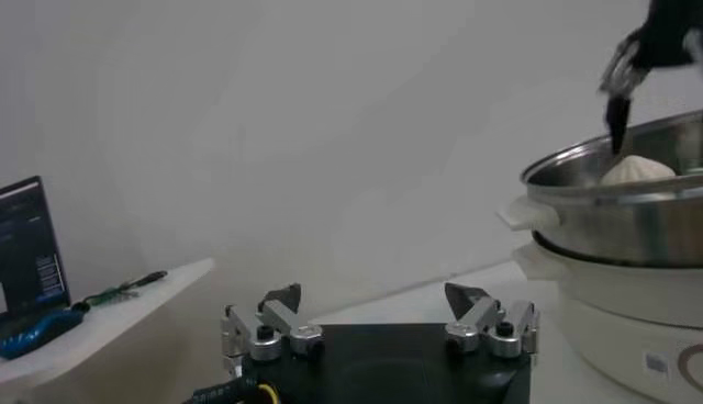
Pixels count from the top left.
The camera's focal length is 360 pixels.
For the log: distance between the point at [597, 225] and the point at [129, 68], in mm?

Roughly 861 mm.

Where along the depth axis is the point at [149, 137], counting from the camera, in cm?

Maybe 76.3 cm.

